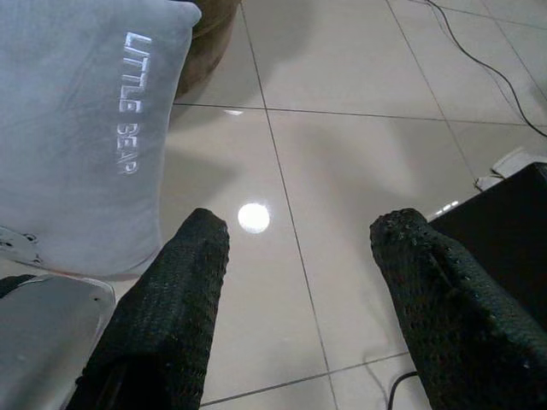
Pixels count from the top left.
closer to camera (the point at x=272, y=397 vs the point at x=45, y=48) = point at x=45, y=48
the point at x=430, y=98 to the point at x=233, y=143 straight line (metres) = 0.649
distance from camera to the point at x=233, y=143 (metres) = 0.774
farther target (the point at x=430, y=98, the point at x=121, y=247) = point at x=430, y=98
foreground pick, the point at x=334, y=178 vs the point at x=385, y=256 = point at x=385, y=256
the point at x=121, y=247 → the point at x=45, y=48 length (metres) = 0.262
